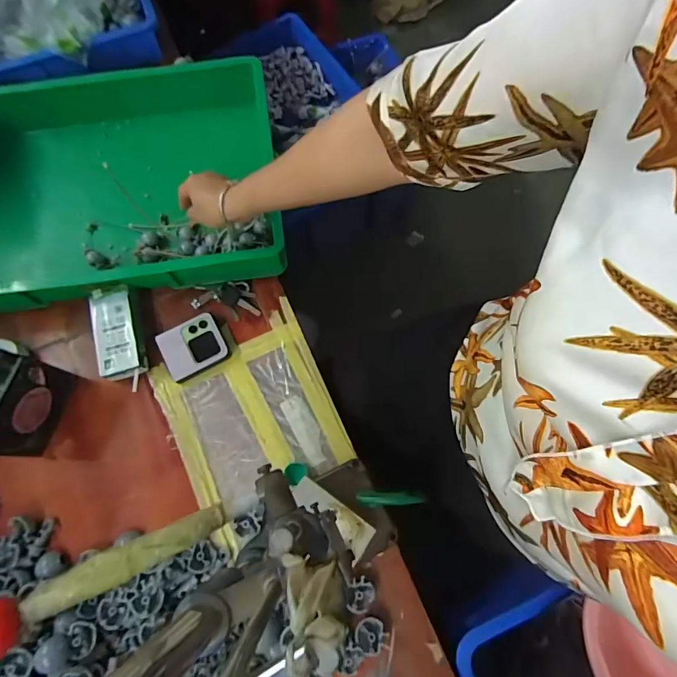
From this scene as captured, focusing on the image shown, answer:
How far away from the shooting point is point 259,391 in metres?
0.61

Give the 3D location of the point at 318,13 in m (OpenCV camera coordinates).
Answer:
(-0.076, -1.205, 1.539)

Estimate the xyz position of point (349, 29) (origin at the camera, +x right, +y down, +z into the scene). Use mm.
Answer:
(45, -1274, 1712)

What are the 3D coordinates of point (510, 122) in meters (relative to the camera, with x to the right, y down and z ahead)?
(0.104, -0.130, 0.251)

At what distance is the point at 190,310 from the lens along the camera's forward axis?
25.71 inches

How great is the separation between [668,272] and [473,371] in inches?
11.28

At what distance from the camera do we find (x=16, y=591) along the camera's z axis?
0.53 meters

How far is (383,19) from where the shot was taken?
1843mm

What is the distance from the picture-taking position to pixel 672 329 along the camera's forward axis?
18.1 centimetres

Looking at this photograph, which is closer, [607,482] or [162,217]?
[607,482]

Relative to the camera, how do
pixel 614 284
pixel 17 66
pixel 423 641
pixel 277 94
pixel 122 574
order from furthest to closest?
1. pixel 277 94
2. pixel 17 66
3. pixel 423 641
4. pixel 122 574
5. pixel 614 284

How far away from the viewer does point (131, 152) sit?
733 mm

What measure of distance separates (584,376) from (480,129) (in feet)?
0.54

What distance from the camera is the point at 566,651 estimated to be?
67.9 centimetres

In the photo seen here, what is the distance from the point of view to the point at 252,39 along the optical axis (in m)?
1.18

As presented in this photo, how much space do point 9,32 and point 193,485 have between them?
35.84 inches

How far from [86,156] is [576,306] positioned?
0.83m

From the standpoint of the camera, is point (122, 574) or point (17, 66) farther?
point (17, 66)

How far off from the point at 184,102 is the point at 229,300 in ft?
1.27

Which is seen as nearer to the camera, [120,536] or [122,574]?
[122,574]

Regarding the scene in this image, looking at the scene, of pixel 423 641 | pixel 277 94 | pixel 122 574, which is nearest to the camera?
pixel 122 574

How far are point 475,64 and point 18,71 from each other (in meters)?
0.87

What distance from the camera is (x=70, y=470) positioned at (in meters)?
0.59
